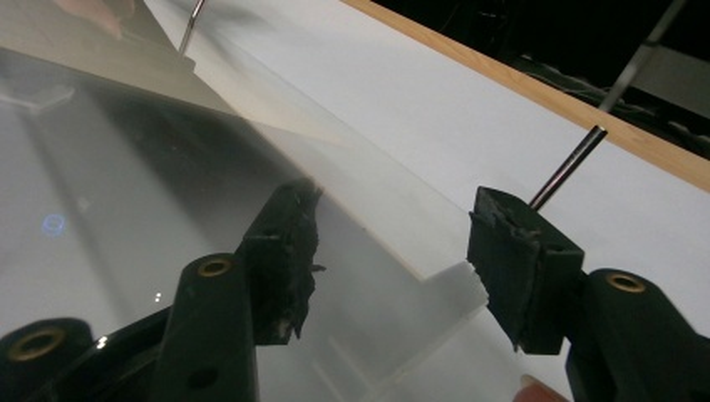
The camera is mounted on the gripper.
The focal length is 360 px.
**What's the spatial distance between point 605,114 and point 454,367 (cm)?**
Roughly 32.2 centimeters

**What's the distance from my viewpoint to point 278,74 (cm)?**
Roughly 28.0 centimeters

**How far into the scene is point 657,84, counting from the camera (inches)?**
Roughly 50.1 inches

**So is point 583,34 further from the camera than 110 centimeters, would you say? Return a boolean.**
True

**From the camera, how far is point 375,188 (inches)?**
Roughly 8.0 inches

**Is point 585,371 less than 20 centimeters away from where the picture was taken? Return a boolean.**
True

